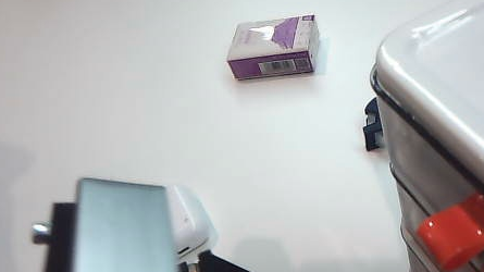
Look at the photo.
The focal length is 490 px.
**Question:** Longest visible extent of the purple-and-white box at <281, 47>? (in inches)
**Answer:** 3.1

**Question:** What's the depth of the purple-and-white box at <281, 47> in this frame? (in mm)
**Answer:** 430

